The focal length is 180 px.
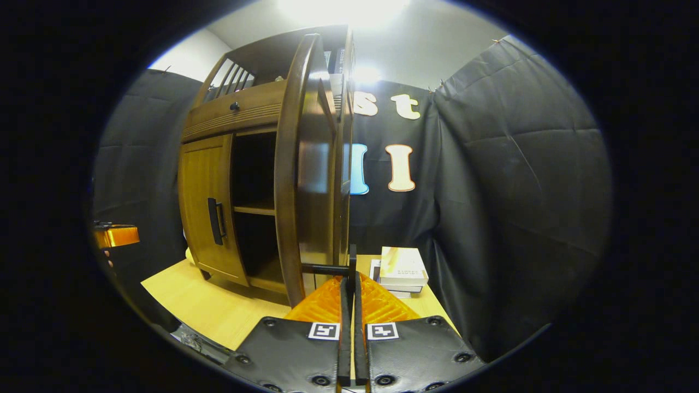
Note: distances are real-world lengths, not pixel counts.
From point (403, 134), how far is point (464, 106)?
44.8 centimetres

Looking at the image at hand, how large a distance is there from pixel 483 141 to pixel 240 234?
1077 mm

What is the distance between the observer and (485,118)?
0.566 m

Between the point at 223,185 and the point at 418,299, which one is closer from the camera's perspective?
the point at 223,185

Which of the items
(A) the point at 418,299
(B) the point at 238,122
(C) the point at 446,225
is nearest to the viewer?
(B) the point at 238,122

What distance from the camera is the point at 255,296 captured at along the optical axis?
48.4 centimetres

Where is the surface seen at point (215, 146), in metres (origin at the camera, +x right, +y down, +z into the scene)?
(-0.362, -0.165, 0.342)

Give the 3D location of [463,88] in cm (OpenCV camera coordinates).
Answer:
(64.9, -73.4, 63.5)

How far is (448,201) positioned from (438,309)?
26.23 inches

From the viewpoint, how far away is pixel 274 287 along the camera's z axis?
45.1cm

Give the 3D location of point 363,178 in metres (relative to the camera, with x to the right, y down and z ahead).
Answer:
(0.072, -0.146, 0.987)

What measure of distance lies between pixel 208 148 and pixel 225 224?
0.818ft

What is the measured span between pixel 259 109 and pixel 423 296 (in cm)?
84.5

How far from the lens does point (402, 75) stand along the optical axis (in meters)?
1.010

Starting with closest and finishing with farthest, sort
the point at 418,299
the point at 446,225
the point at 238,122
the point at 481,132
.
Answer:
the point at 238,122
the point at 418,299
the point at 481,132
the point at 446,225

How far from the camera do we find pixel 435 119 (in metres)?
0.957

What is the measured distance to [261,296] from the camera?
49.3 cm

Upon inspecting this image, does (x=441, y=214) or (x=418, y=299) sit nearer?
(x=418, y=299)

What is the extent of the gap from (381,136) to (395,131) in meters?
0.101

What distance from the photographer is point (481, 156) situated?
643mm

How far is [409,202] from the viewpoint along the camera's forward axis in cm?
103.8

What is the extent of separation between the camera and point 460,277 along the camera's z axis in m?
0.747

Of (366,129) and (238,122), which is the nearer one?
(238,122)
